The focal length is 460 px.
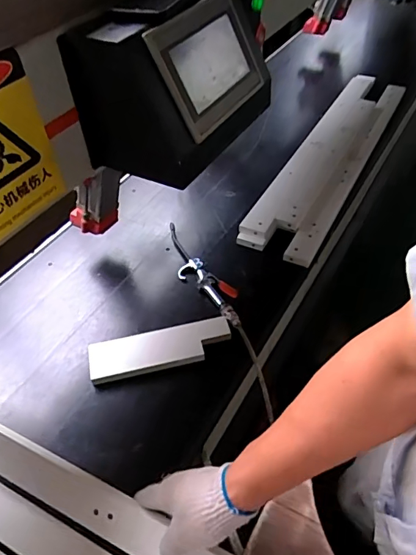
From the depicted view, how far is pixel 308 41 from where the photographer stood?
1.29m

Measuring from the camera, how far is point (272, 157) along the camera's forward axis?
114.3cm

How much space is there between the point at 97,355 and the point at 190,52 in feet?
1.58

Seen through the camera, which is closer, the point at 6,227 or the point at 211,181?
the point at 6,227

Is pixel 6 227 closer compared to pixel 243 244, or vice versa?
pixel 6 227

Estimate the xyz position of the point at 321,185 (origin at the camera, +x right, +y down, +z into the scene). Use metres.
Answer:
(0.243, -0.198, 0.982)

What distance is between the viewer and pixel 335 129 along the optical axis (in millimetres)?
1039

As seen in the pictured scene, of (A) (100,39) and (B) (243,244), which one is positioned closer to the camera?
(A) (100,39)

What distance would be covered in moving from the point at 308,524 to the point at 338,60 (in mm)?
1220

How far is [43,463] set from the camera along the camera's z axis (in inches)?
23.32

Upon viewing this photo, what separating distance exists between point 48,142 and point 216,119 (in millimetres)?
222

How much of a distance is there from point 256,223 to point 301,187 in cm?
14.2

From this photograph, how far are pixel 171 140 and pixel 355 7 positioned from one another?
1056 millimetres

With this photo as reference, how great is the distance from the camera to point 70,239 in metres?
0.94

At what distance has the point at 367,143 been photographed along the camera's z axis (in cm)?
108.7

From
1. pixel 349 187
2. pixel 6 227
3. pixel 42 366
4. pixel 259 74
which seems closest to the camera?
pixel 6 227

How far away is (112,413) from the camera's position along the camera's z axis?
69.2 centimetres

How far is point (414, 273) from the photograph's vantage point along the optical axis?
1.216 ft

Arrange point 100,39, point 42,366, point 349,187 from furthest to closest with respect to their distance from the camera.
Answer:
point 349,187 → point 42,366 → point 100,39

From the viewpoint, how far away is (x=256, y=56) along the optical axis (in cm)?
66.1

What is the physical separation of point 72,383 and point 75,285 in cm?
21.8

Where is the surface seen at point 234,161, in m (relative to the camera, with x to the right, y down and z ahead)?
(0.064, -0.277, 1.084)

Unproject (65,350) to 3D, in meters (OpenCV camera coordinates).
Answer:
(-0.248, 0.127, 0.790)
